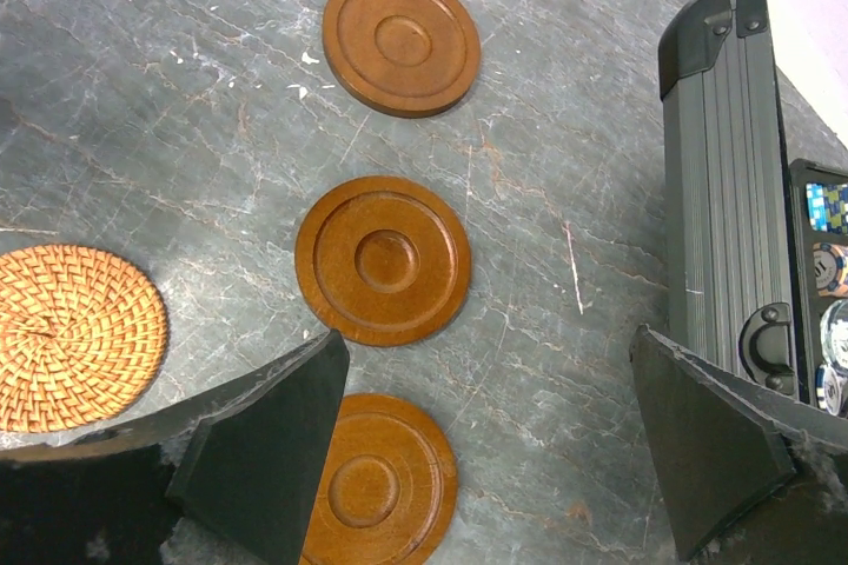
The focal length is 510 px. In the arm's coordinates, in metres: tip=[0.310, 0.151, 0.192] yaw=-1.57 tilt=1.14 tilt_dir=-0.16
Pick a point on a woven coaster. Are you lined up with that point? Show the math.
Woven coaster: at (81, 314)
Spot straight below the gripper: (395, 373)
Error right in the image ≈ -0.167 m
Error up in the image ≈ 0.027 m
Image right, in the arm's axes = (cos(yaw), sin(yaw)) = (cos(-1.57), sin(-1.57)) = (0.001, -1.000)
Image up, in the arm's axes = (-sin(yaw), cos(yaw)) = (1.000, 0.001)
Move = error right * image right + error up * image up = -0.167 * (0.001, -1.000) + 0.027 * (1.000, 0.001) = (0.027, 0.167) m
New position = tip + move = (0.310, 0.151) + (0.027, 0.167) = (0.337, 0.318) m
Distance to move = sqrt(0.027^2 + 0.167^2) = 0.169 m
Lined up (within 0.02 m)? 0.169 >= 0.02, so no
